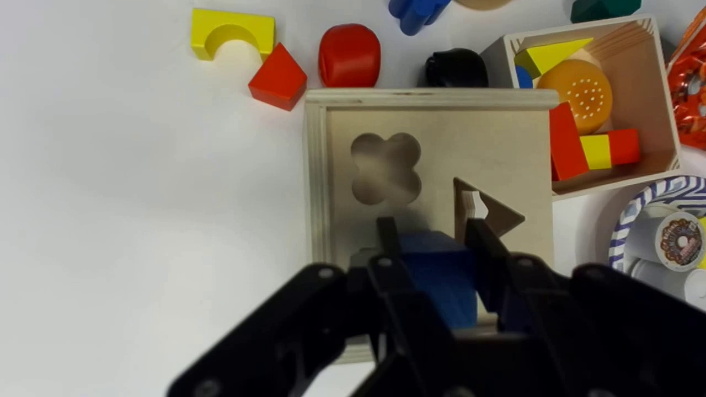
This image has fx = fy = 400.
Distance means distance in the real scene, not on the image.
Distance (the spot at (288,30), the spot at (4,348)) - 0.331 m
Distance (the spot at (127,46), the spot at (524,47)) - 0.319 m
Distance (the spot at (54,250), the spot at (166,374)) - 0.129 m
camera depth of the spot at (54,250) - 0.310 m
